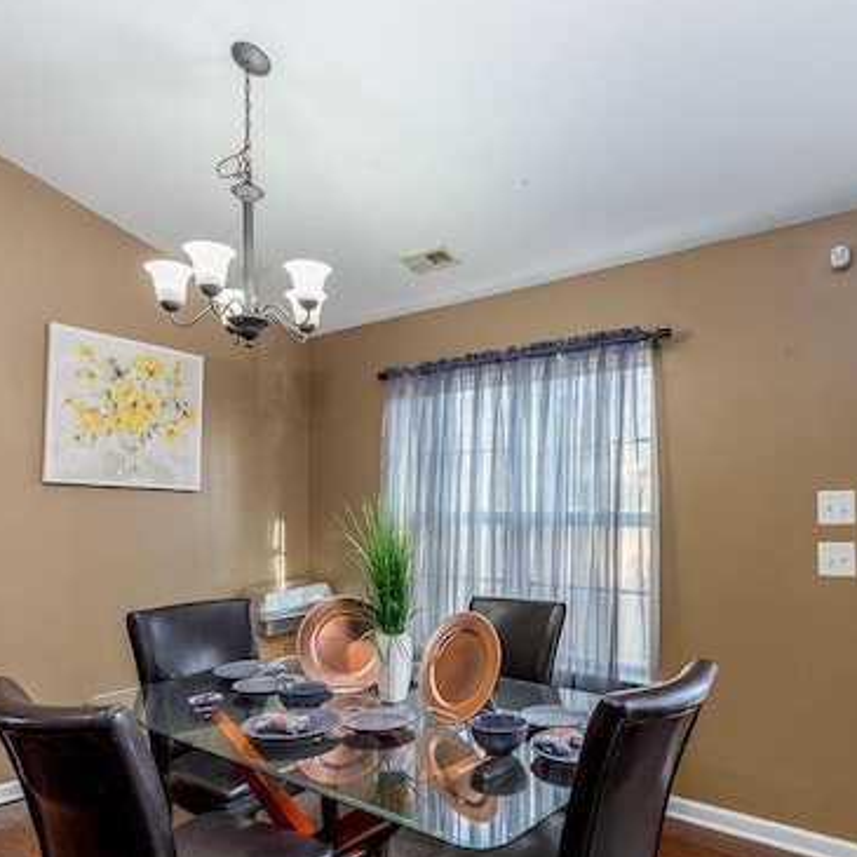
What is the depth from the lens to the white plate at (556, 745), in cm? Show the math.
Edge pixels: (529, 743), (582, 743)
True size across the view ≈ 13.9 cm
Apparent size = 582 - 529 = 53 px
Focal length ≈ 700 px
Distance from the camera = focal length * true size / apparent size = 700 * 13.9 / 53 = 183.6 cm
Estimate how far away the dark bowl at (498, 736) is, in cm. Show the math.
Edge pixels: (469, 729), (528, 729)
True size across the view ≈ 15.7 cm
Apparent size = 528 - 469 = 59 px
Distance from the camera = focal length * true size / apparent size = 700 * 15.7 / 59 = 186.3 cm
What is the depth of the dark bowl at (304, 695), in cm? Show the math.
Edge pixels: (277, 696), (331, 695)
True size across the view ≈ 16.9 cm
Apparent size = sqrt((331 - 277)^2 + (696 - 695)^2) = 54 px
Distance from the camera = focal length * true size / apparent size = 700 * 16.9 / 54 = 219.1 cm
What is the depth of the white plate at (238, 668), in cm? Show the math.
Edge pixels: (213, 674), (264, 664)
True size across the view ≈ 18.4 cm
Apparent size = sqrt((264 - 213)^2 + (674 - 664)^2) = 52 px
Distance from the camera = focal length * true size / apparent size = 700 * 18.4 / 52 = 247.7 cm
